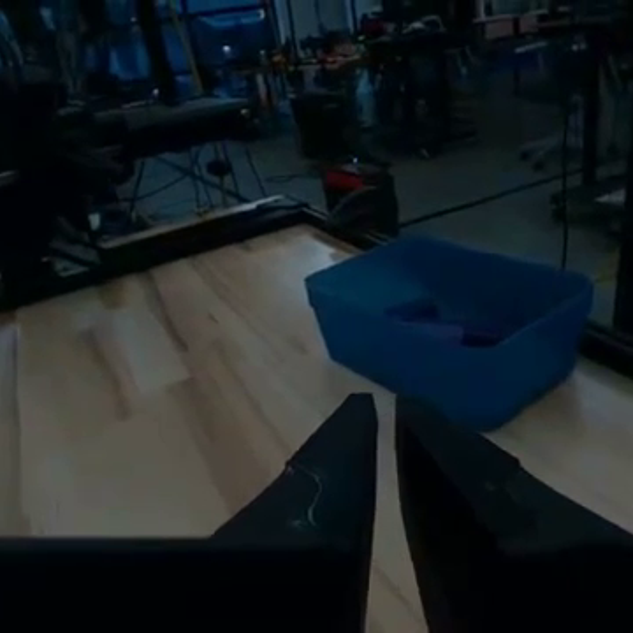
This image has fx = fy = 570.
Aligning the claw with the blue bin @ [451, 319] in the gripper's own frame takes 9.1 centimeters to the right and 11.6 centimeters down.
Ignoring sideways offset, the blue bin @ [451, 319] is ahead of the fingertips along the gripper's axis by 36.3 centimeters.
